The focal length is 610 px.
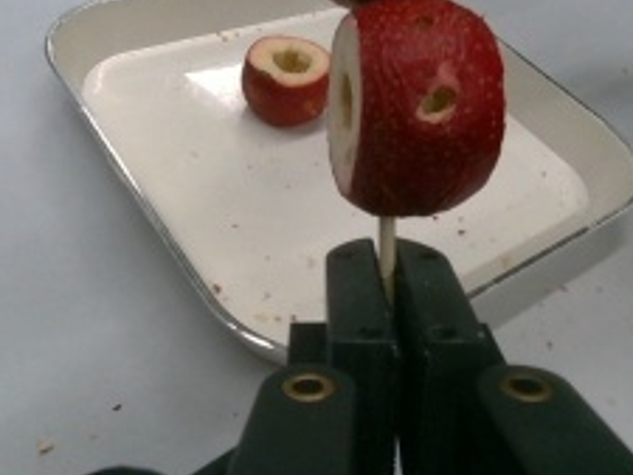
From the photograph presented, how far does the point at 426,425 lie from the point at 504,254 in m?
0.119

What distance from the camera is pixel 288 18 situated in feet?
0.799

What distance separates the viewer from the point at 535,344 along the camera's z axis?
16.4 cm

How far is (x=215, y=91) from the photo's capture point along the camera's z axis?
0.206 meters

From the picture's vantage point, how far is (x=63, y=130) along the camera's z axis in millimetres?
186

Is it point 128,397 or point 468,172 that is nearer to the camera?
point 468,172

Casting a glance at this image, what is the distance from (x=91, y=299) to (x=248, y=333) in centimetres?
4.6

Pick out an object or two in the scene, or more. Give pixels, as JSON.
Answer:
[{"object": "thin wooden skewer", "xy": [389, 248]}]

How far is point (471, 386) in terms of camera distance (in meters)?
0.067

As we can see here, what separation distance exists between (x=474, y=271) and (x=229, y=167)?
0.078m

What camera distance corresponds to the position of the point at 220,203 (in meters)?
0.174

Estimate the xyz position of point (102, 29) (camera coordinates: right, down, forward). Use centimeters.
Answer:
(-7.0, -6.8, 20.3)

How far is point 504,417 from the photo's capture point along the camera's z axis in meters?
0.059

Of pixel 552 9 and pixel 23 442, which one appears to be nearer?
pixel 23 442

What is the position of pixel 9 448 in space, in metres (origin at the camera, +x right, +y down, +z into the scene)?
(-0.063, 0.043, 0.124)

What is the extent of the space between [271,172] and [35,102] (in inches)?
3.08

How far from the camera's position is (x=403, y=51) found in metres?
0.070

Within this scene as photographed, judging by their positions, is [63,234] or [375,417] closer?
[375,417]
